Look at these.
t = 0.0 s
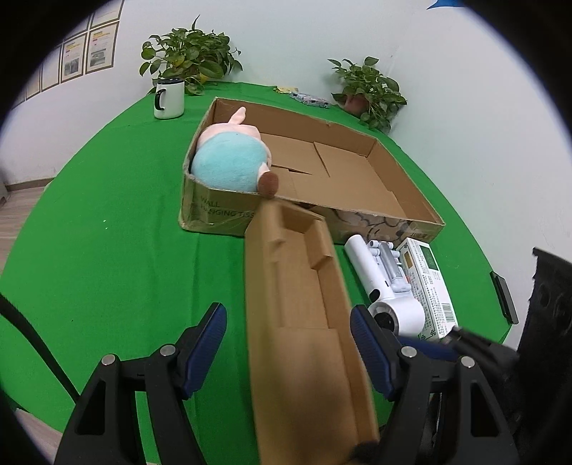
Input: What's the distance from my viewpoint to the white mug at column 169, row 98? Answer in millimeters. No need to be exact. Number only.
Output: 409
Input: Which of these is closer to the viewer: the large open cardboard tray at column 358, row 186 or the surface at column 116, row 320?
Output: surface at column 116, row 320
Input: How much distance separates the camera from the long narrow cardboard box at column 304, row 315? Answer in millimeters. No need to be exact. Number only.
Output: 201
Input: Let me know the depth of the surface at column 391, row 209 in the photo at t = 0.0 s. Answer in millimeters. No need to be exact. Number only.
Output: 424
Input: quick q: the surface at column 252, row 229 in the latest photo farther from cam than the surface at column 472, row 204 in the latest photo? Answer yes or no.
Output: No
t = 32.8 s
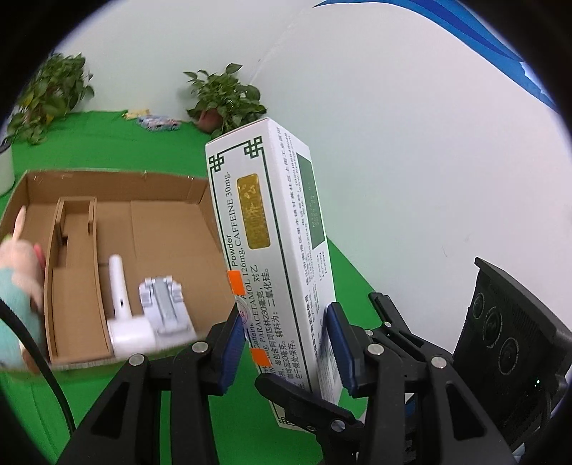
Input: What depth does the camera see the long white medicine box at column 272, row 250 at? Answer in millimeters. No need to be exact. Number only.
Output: 95
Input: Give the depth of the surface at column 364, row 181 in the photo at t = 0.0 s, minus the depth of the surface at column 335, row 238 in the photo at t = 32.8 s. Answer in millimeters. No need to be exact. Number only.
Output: -277
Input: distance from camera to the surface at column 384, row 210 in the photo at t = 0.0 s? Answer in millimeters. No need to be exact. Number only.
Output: 414
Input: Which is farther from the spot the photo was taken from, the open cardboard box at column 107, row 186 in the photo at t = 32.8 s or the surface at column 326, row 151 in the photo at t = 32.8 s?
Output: surface at column 326, row 151 in the photo at t = 32.8 s
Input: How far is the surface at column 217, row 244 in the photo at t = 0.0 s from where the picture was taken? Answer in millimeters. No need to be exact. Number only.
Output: 259
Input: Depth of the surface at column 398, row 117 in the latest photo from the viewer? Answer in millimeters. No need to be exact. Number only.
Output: 542
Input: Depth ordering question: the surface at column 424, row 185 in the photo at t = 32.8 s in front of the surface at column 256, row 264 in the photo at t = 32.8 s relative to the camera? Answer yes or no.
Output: No
